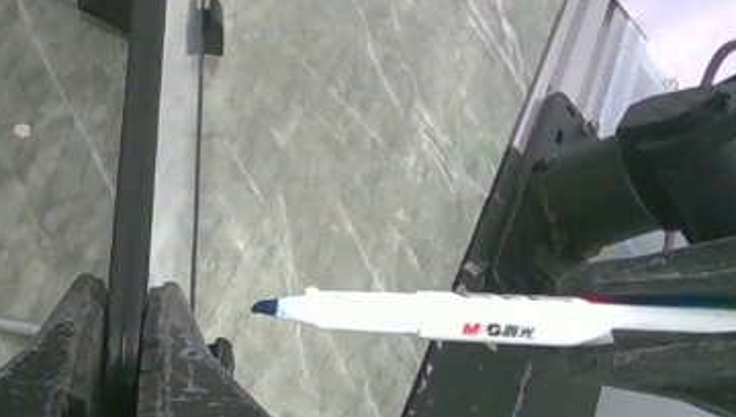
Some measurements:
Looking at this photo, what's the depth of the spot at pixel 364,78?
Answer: Roughly 0.517 m from the viewpoint.
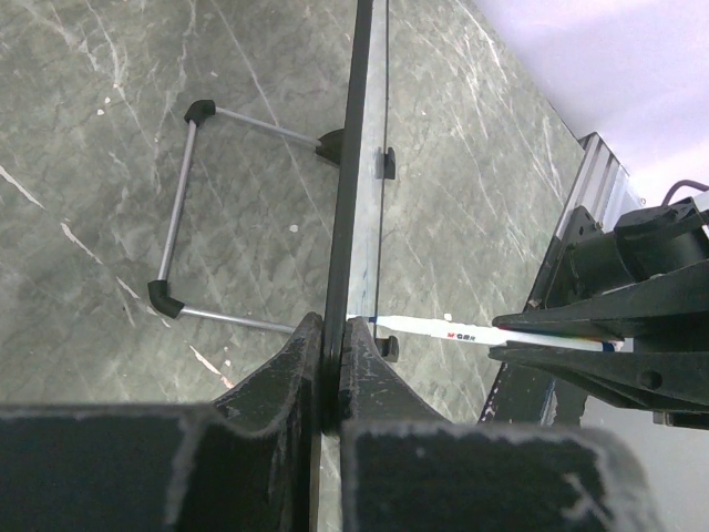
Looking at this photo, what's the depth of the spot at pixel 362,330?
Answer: Roughly 0.127 m from the viewpoint.
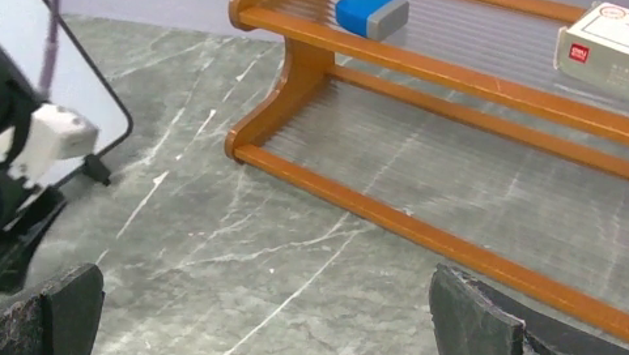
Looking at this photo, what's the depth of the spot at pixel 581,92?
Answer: Roughly 0.414 m from the viewpoint.
